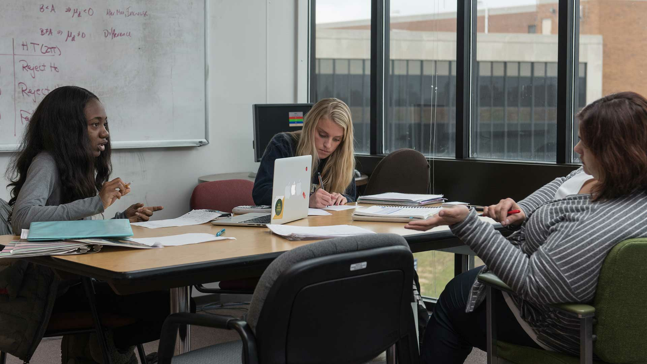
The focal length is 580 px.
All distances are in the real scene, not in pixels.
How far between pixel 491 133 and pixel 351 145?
1.13m

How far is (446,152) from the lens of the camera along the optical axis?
12.5 ft

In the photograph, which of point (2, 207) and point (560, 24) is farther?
point (560, 24)

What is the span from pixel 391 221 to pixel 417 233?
26 centimetres

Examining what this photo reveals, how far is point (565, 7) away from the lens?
319cm

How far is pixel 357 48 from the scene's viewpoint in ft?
14.1

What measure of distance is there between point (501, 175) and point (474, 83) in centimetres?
66

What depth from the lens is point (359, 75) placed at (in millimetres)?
4301

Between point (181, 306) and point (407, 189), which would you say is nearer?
point (181, 306)

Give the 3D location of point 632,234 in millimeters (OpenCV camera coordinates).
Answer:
(747, 128, 1408)

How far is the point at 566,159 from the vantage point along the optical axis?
3221 millimetres

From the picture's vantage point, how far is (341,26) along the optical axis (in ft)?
14.4

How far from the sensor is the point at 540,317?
159 centimetres

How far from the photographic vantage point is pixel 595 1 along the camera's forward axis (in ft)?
10.3

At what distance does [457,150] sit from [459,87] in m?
0.39

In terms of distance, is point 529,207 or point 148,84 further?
point 148,84

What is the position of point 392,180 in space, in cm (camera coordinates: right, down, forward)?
(39, -1, 329)

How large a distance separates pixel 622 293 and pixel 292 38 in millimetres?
3466

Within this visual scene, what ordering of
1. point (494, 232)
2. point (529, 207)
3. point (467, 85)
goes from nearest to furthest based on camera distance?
point (494, 232)
point (529, 207)
point (467, 85)

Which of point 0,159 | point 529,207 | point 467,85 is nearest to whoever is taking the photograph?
point 529,207

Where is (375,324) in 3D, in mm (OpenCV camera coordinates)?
(118, 323, 1319)

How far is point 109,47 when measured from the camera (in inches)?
135

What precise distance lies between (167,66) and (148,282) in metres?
2.61
